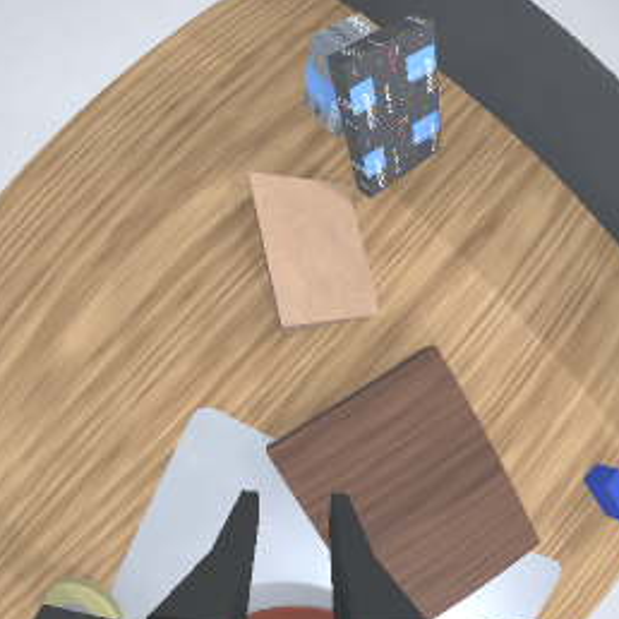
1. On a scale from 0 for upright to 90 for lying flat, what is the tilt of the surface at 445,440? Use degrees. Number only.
90
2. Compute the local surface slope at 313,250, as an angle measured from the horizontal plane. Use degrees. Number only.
36
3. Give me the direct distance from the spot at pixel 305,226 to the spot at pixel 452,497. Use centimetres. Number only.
28
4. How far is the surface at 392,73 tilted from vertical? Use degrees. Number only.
27
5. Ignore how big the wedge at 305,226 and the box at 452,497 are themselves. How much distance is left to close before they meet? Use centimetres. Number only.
5
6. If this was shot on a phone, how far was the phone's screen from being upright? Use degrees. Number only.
80
